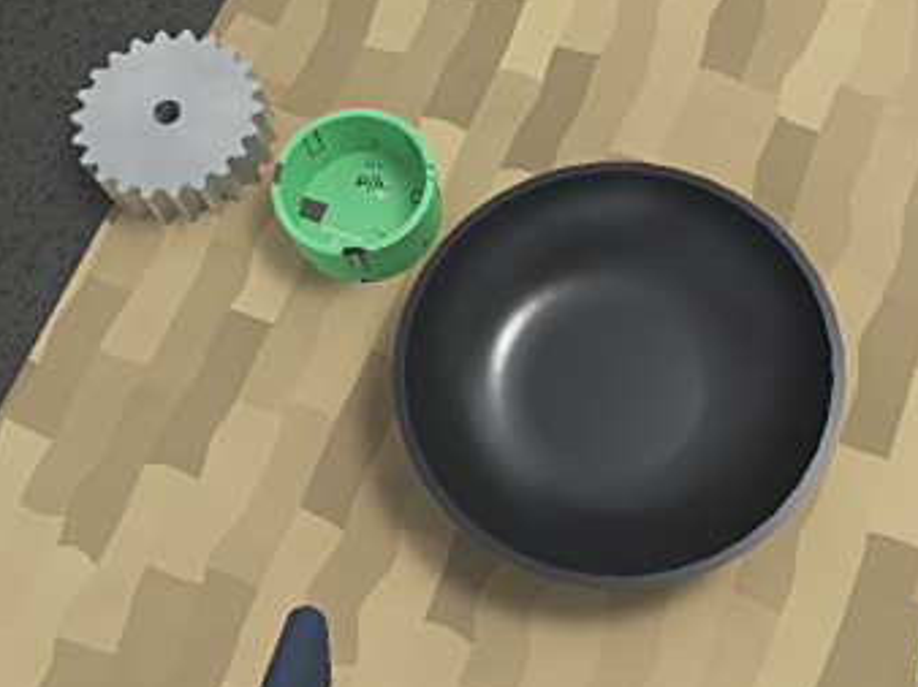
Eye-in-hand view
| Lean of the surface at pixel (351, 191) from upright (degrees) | 90 |
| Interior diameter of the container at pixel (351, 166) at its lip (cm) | 4.0 |
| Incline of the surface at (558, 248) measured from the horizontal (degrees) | 38 |
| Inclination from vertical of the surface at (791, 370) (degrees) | 45 |
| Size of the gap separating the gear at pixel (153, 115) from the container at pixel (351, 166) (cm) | 1.2 |
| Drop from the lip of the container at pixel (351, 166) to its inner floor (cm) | 1.9 |
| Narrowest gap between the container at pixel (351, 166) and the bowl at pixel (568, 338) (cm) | 1.1 |
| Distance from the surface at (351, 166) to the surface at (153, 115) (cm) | 5.7 |
